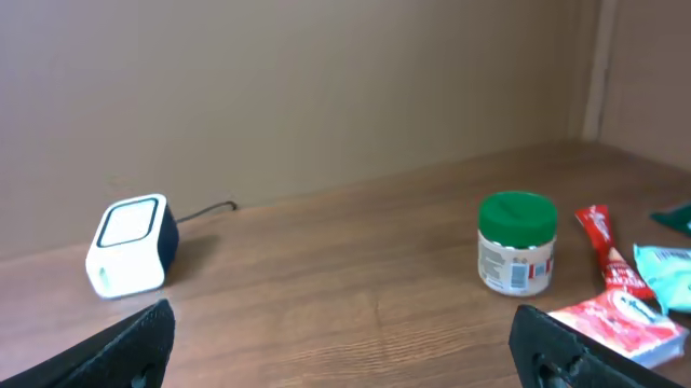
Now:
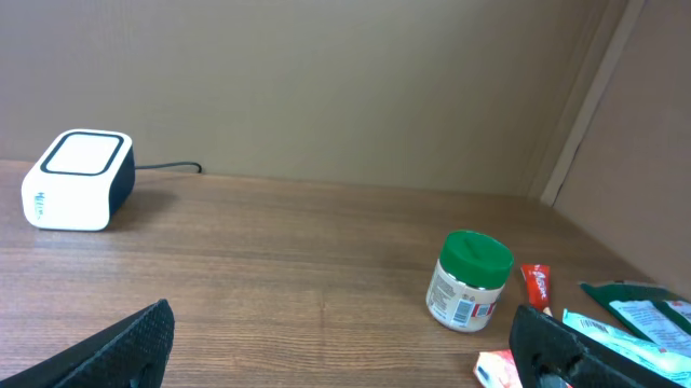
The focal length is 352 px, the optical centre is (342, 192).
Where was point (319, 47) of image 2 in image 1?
[308, 59]
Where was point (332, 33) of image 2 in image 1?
[316, 41]
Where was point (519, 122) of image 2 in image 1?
[533, 65]
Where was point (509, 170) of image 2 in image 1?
[537, 117]
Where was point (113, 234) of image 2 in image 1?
[172, 287]
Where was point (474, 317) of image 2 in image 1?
[532, 279]
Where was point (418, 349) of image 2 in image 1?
[482, 326]
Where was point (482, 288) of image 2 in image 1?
[532, 247]
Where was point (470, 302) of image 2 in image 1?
[523, 264]
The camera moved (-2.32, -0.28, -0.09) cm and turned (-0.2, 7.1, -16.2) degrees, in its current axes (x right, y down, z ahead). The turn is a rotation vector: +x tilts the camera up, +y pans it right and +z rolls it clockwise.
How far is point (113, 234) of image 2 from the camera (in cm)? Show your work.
Same point in image 1: (172, 287)
Lens distortion: small
With the camera's turn undone = (172, 287) rotated by (0.2, -7.1, 16.2) degrees = (93, 231)
Shift in x = 93 - 113 = -20 px
Pixels from centre = 93 - 342 = -249 px
Depth = (focal length * move right - pixels from centre * move ahead) / shift = (352 * (-2.32) - (-249) * (-0.09)) / (-20) = (-816.64 - 22.41) / (-20) = -839.05 / (-20) = 42.0 cm
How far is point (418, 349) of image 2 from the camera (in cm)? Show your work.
Same point in image 1: (482, 326)
Lens distortion: small
With the camera's turn undone = (482, 326) rotated by (0.2, -7.1, 16.2) degrees = (393, 347)
Shift in x = 393 - 418 = -25 px
Pixels from centre = 393 - 342 = 51 px
Depth = (focal length * move right - pixels from centre * move ahead) / shift = (352 * (-2.32) - 51 * (-0.09)) / (-25) = (-816.64 - (-4.59)) / (-25) = -812.05 / (-25) = 32.5 cm
